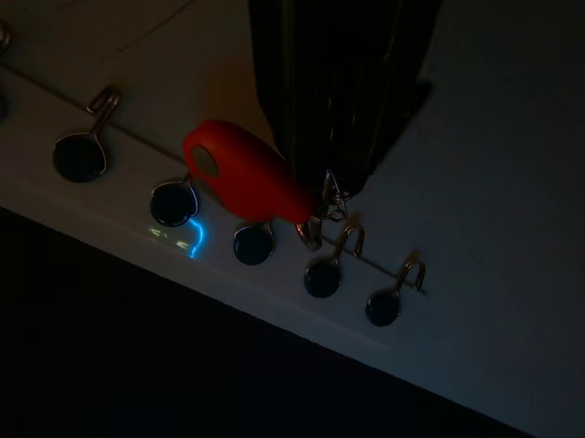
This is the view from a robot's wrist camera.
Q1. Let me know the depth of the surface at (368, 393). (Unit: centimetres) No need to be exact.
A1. 20cm.

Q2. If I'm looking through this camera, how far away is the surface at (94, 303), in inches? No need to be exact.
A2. 6in.

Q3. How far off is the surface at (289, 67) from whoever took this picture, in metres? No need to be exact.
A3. 0.06m.

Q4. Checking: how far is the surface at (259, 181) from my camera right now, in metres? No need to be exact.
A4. 0.10m.

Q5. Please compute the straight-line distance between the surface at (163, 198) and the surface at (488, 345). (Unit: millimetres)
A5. 193mm.

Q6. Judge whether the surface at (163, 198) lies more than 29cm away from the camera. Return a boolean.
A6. False

